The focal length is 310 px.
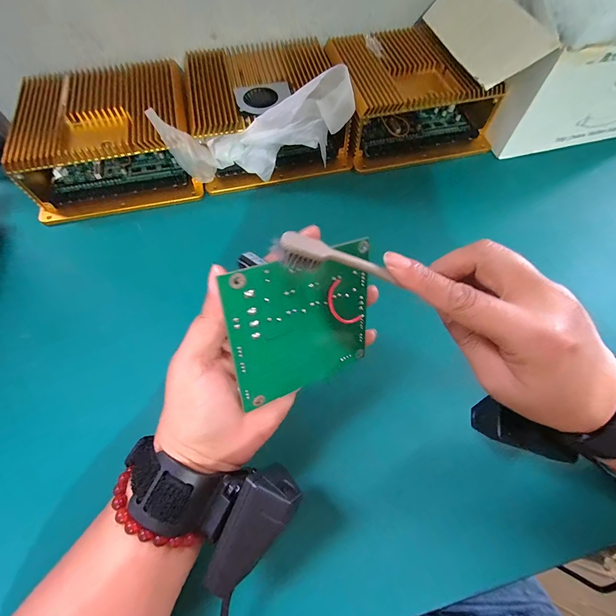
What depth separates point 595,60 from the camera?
0.32 meters

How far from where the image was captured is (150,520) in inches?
6.48

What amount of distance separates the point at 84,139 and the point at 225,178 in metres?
0.16

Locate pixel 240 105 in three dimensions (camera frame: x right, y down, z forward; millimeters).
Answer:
(-76, -228, 346)

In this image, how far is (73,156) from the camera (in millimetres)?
316

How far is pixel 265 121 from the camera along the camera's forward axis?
32.6 centimetres

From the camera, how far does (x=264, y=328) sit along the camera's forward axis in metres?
0.17

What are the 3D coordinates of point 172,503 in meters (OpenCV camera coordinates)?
(-0.073, 0.105, 0.167)

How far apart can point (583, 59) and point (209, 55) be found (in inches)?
16.41

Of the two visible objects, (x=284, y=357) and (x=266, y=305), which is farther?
(x=284, y=357)

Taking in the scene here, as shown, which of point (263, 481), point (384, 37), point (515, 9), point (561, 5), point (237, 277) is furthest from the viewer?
point (384, 37)

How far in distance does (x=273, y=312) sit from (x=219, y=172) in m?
0.28

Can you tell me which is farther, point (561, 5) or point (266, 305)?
point (561, 5)

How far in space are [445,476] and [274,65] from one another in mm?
498

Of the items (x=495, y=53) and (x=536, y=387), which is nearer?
(x=536, y=387)

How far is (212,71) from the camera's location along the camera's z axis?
0.38m

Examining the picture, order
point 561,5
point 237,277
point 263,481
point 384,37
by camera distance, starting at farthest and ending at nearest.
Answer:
point 384,37 → point 561,5 → point 263,481 → point 237,277

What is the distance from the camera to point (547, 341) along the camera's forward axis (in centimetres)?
15.0

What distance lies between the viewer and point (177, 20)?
1.234 feet

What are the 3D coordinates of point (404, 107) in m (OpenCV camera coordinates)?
(0.111, -0.230, 0.354)

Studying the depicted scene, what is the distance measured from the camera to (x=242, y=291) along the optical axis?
15.4cm

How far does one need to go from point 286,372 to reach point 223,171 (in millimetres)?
284

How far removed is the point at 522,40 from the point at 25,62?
56.7 cm
